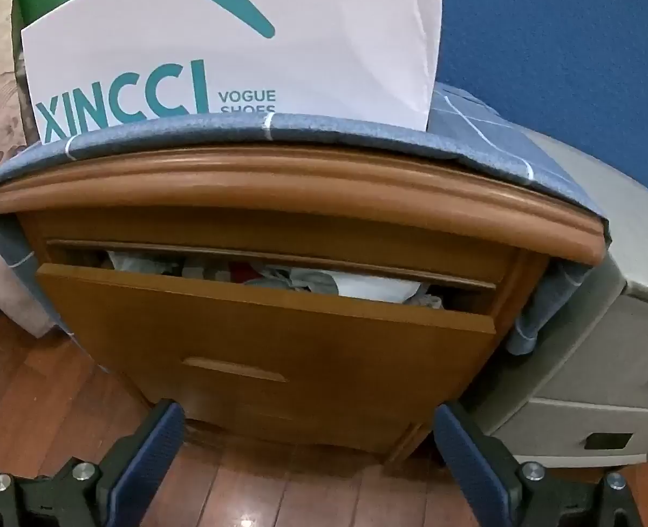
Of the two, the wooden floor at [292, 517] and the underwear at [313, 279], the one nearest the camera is the underwear.
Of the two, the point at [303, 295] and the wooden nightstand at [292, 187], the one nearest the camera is the wooden nightstand at [292, 187].
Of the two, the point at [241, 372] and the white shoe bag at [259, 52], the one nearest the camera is the white shoe bag at [259, 52].
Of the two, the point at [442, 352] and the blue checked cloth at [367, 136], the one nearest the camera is the blue checked cloth at [367, 136].
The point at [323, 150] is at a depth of 16.6 centimeters.
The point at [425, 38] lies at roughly 15.1 centimeters from the camera.
